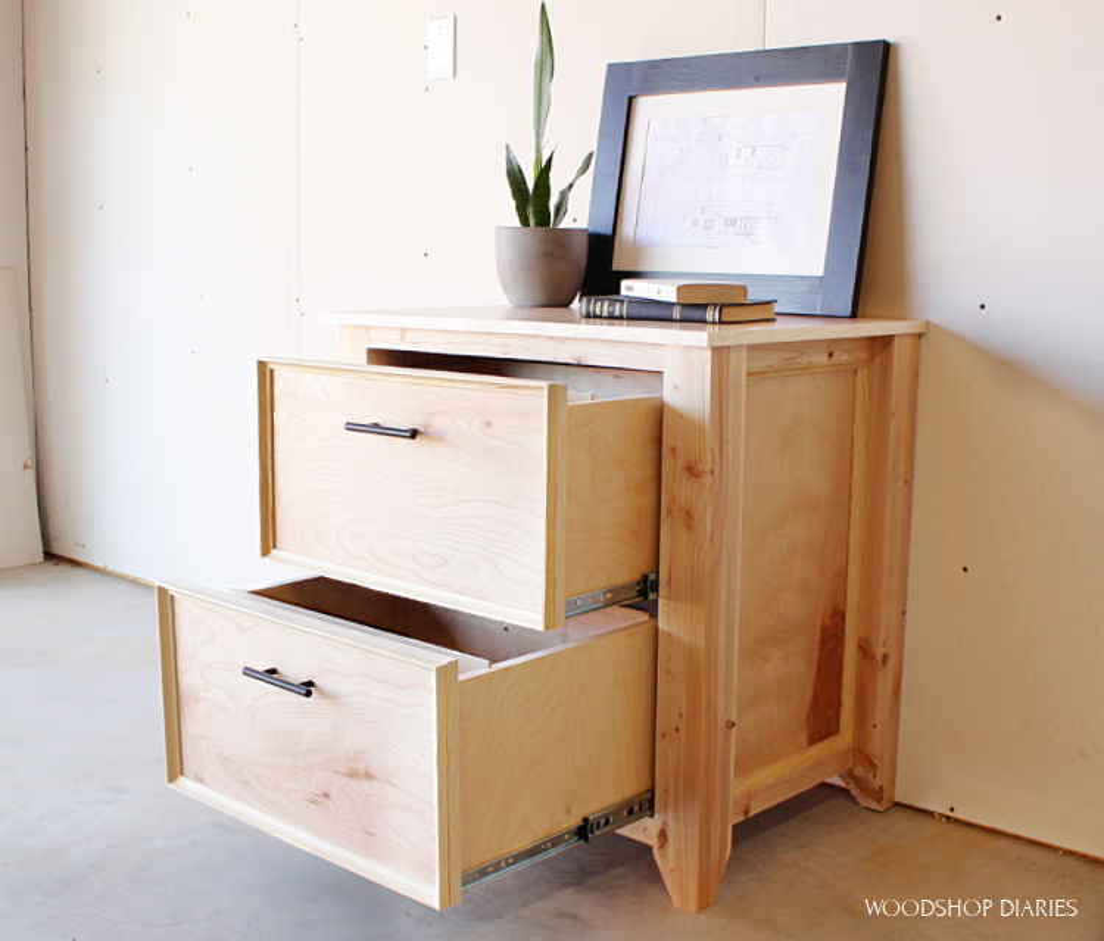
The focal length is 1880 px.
breadth of the gray concrete planter (centimetres)	13
the tapered wooden leg seen at (699,622) grasp width (centimetres)	10
true length of the tapered wooden leg seen at (699,622) (centimetres)	71
the plywood side panel seen at (794,564) major axis length (centimetres)	53
